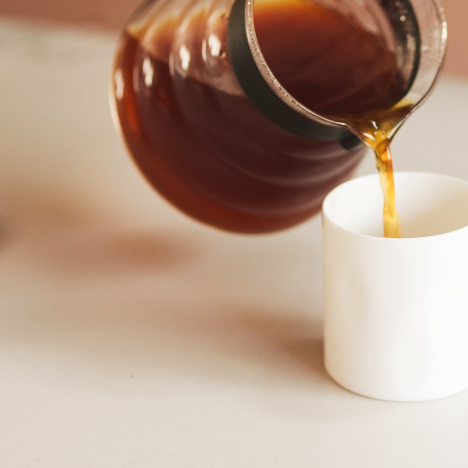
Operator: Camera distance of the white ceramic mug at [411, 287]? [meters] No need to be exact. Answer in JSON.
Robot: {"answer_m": 0.72}
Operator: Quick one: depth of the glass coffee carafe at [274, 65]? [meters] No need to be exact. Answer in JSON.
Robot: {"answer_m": 0.80}
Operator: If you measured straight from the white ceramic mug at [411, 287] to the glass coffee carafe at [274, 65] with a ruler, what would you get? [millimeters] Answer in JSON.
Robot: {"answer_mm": 144}
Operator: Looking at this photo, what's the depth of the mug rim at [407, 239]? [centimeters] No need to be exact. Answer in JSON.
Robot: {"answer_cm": 71}
